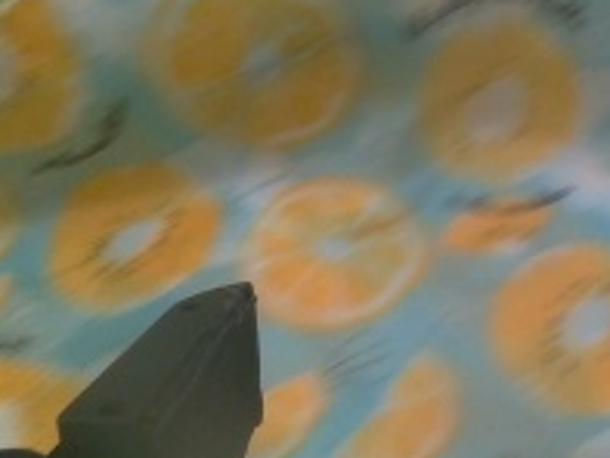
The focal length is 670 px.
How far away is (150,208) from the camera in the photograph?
209 millimetres

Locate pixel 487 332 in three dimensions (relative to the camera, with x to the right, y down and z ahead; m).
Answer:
(0.045, 0.025, 0.159)

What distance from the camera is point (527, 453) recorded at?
0.138 m

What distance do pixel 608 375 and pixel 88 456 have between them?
120mm

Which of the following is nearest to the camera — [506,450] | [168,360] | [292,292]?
[168,360]

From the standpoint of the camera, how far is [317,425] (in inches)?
6.01

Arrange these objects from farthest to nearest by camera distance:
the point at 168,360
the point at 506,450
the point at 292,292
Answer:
the point at 292,292 → the point at 506,450 → the point at 168,360

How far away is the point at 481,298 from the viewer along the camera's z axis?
0.165 m

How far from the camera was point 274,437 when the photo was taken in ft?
0.502

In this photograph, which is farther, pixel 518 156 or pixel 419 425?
pixel 518 156

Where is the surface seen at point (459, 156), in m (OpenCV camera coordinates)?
(0.046, -0.021, 0.195)

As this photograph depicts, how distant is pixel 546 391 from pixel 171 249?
110 mm

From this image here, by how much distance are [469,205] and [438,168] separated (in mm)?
17

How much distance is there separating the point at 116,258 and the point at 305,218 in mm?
54

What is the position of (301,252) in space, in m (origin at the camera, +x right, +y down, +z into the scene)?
(0.000, 0.006, 0.186)

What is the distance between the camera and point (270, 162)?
0.684ft

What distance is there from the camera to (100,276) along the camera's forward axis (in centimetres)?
19.7

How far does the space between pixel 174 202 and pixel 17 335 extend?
0.055 m

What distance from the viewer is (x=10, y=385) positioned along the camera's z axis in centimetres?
18.0

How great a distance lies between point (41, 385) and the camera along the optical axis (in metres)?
0.179

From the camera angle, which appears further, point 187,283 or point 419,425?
point 187,283

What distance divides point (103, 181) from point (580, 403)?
0.494ft

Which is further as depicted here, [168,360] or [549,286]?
[549,286]
